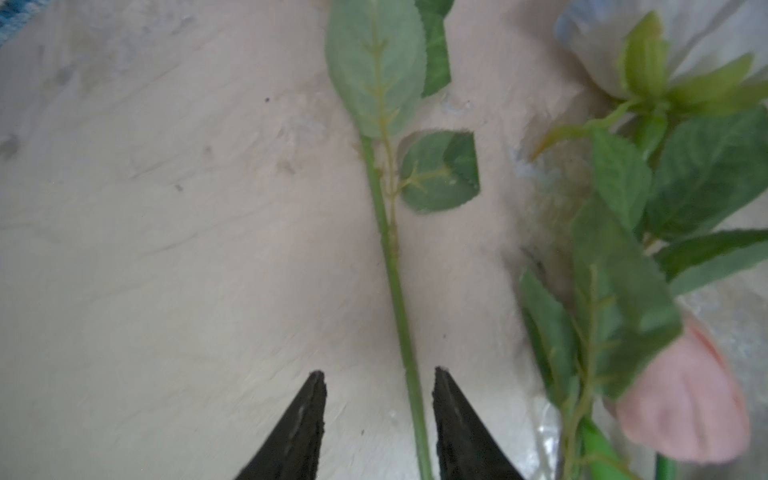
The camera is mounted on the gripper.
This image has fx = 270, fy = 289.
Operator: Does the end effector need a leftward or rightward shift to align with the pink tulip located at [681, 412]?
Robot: right
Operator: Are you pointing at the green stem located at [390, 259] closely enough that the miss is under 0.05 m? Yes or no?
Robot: yes
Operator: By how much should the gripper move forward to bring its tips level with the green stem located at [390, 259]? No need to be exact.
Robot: 5 cm
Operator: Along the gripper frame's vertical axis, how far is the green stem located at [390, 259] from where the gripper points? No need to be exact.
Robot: 2 cm up
